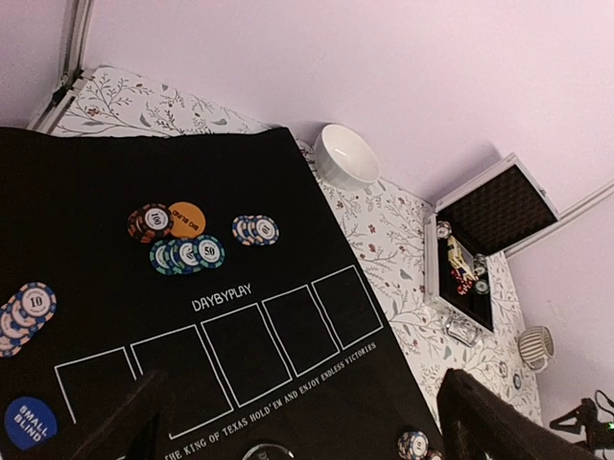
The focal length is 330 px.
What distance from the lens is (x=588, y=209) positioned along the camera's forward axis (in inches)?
27.67

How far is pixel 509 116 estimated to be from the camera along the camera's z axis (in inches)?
19.82

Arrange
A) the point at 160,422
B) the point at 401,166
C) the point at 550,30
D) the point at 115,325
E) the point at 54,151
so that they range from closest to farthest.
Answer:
the point at 160,422 → the point at 115,325 → the point at 54,151 → the point at 550,30 → the point at 401,166

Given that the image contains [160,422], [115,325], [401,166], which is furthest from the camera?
[401,166]

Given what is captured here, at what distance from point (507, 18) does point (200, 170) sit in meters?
0.496

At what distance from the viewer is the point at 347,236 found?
0.504m

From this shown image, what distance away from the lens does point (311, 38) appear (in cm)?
40.3

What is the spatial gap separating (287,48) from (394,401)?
0.509 m

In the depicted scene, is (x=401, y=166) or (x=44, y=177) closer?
(x=44, y=177)

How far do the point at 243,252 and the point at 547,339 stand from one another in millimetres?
788

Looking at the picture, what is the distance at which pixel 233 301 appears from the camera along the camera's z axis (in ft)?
1.128

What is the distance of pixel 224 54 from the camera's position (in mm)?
415

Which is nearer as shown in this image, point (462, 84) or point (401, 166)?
point (462, 84)

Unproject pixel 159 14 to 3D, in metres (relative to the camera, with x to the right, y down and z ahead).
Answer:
(-0.194, -0.287, 0.350)

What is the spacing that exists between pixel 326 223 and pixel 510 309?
630 millimetres

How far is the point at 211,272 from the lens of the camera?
34.6 centimetres

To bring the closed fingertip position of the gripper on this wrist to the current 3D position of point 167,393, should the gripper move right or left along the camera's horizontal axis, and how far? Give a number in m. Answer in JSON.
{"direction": "left", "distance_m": 0.045}

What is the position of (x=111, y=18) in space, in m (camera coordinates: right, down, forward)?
(-0.268, -0.291, 0.339)

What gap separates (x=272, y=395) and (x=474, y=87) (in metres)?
0.538

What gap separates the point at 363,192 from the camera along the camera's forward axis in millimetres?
585

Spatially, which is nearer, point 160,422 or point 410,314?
point 160,422

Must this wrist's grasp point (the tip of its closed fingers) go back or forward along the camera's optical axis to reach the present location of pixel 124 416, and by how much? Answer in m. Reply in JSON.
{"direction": "back", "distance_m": 0.029}

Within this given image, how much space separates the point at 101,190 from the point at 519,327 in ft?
3.151

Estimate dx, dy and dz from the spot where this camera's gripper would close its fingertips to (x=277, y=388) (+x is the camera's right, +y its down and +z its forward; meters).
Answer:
(-0.027, 0.122, 0.225)

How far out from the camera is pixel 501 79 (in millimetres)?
440

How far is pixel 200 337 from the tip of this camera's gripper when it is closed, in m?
0.241

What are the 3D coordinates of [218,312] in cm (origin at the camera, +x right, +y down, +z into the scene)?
(-8.9, 9.1, 32.8)
